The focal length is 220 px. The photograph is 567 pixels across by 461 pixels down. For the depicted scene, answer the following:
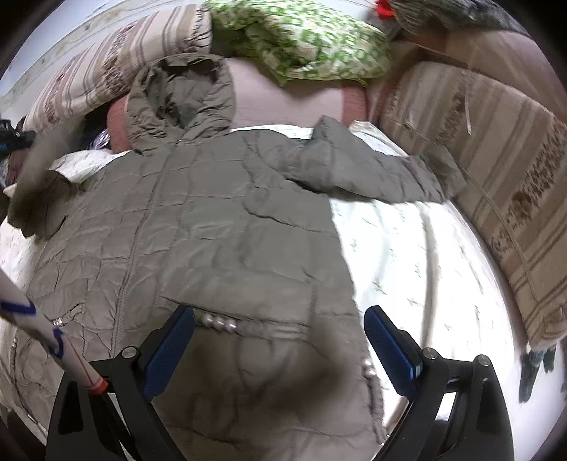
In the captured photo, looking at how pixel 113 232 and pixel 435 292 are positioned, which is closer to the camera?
pixel 435 292

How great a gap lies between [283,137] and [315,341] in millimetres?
396

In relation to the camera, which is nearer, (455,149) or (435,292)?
(435,292)

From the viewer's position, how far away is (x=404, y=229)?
311mm

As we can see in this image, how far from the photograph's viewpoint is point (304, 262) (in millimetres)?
202

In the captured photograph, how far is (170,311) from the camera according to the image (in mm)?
169

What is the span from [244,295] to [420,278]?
0.767 feet

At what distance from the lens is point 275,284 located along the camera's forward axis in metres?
0.18

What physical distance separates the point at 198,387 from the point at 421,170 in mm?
526

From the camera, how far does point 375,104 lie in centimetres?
53.7

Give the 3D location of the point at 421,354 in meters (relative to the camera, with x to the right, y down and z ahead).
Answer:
(0.056, 0.043, 0.064)

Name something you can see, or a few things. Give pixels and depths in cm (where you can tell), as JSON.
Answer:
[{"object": "head-end pillow", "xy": [304, 42]}, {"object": "bed", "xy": [418, 255], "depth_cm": 27.7}, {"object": "coat", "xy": [198, 220], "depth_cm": 26.5}]

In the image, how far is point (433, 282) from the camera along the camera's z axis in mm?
232

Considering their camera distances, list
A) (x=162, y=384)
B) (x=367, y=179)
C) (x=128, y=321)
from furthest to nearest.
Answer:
1. (x=367, y=179)
2. (x=128, y=321)
3. (x=162, y=384)

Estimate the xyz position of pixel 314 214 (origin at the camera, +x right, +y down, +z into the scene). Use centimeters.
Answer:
(4.2, -3.7, 26.0)

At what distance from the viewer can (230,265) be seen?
0.20m

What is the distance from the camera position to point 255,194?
12.00 inches

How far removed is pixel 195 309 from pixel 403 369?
0.500 ft
